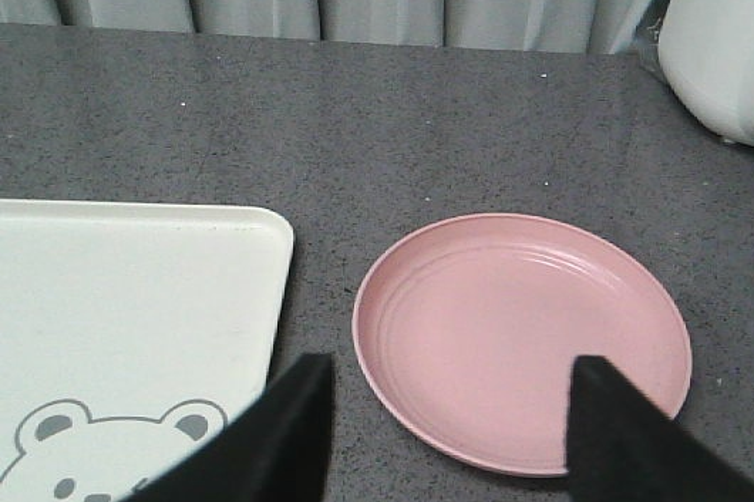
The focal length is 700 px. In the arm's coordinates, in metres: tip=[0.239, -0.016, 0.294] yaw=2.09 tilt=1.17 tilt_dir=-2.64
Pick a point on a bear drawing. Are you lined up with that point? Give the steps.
Bear drawing: at (80, 462)
Spot straight below the gripper: below the picture
Error right in the picture ≈ -0.164 m
Error up in the picture ≈ 0.105 m
Picture right, in the arm's axes = (cos(yaw), sin(yaw)) = (cos(2.09), sin(2.09)) = (-0.496, 0.868)
Picture up, in the arm's axes = (-sin(yaw), cos(yaw)) = (-0.868, -0.496)
Move = error right * picture right + error up * picture up = -0.164 * (-0.496, 0.868) + 0.105 * (-0.868, -0.496) = (-0.010, -0.194) m
New position = tip + move = (0.239, -0.016) + (-0.010, -0.194) = (0.229, -0.210) m
Distance to move = sqrt((-0.010)^2 + (-0.194)^2) = 0.194 m
Lined up (within 0.02 m)? 0.194 >= 0.02, so no
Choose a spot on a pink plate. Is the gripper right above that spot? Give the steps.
Pink plate: at (478, 310)
Spot straight below the gripper: below the picture
Error right in the picture ≈ 0.035 m
Error up in the picture ≈ 0.219 m
Picture right, in the arm's axes = (cos(yaw), sin(yaw)) = (cos(2.09), sin(2.09)) = (-0.496, 0.868)
Picture up, in the arm's axes = (-sin(yaw), cos(yaw)) = (-0.868, -0.496)
Move = error right * picture right + error up * picture up = 0.035 * (-0.496, 0.868) + 0.219 * (-0.868, -0.496) = (-0.207, -0.078) m
New position = tip + move = (0.239, -0.016) + (-0.207, -0.078) = (0.032, -0.094) m
Distance to move = sqrt((-0.207)^2 + (-0.078)^2) = 0.221 m
Lined up (within 0.02 m)? 0.221 >= 0.02, so no
